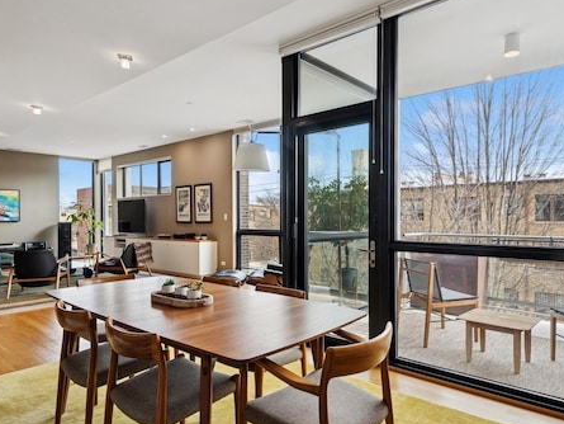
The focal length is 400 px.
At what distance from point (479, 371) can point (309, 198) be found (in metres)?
1.93

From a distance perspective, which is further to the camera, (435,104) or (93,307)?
(435,104)

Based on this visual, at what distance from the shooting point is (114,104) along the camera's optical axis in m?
5.93

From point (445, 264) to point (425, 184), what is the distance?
63cm

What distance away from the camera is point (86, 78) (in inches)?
155

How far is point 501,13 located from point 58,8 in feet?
9.72

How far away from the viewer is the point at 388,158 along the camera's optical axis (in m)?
3.01

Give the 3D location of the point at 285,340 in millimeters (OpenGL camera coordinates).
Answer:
(17, -506, -1530)

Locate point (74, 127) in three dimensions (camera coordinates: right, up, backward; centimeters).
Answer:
(-369, 149, -741)

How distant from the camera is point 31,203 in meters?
9.94

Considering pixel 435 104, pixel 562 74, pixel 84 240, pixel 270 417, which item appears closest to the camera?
pixel 270 417

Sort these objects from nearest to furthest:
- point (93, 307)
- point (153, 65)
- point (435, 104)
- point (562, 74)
point (93, 307), point (562, 74), point (435, 104), point (153, 65)

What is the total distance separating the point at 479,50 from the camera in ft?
10.1

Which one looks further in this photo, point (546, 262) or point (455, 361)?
point (455, 361)

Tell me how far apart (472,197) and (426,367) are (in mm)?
1308

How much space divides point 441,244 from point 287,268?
1.40 metres

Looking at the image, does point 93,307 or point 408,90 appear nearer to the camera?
point 93,307

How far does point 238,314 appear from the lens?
1.97m

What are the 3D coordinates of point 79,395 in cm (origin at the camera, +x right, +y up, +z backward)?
(-133, -121, -264)

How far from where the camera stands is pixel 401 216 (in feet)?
9.92

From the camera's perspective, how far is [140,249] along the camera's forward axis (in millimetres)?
8111

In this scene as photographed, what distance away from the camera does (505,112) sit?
2705 millimetres

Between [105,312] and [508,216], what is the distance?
2.53 meters
